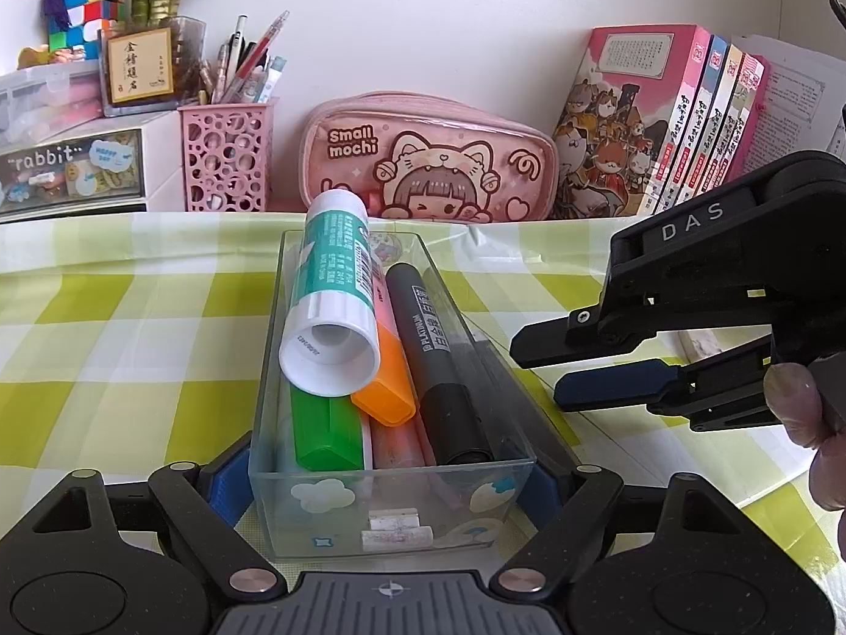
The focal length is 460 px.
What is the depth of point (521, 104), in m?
0.409
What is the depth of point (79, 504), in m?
0.074
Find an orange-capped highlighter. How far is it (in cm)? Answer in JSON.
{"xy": [386, 398], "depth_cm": 14.2}
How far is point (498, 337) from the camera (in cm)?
24.5
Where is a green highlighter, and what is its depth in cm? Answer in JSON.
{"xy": [328, 439], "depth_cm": 11.7}
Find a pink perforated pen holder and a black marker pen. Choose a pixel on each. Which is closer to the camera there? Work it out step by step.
Pink perforated pen holder: at (227, 141), depth ≈ 32.7 cm
Black marker pen: at (453, 428), depth ≈ 13.0 cm
Comparison: 13.0 < 32.7
Closer: black marker pen
